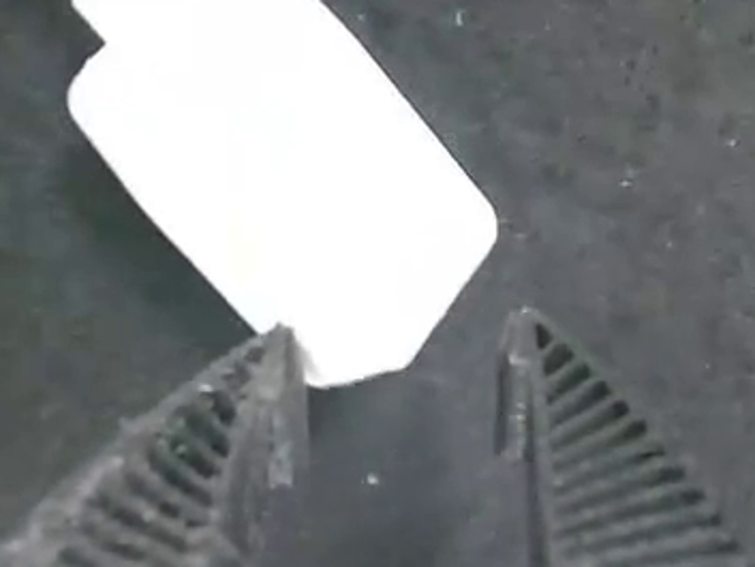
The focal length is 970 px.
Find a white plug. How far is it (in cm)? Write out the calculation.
Pixel: (253, 127)
Edges: (171, 241), (368, 57)
Apparent span = √((368 - 171)² + (241 - 57)²) = 270 px
Real span ≈ 3.5 cm
Depth = focal length · real span / apparent span = 970 · 3.5 / 270 = 12.6 cm
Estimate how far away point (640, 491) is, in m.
0.097
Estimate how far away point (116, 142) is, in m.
0.121
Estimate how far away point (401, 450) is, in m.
0.143
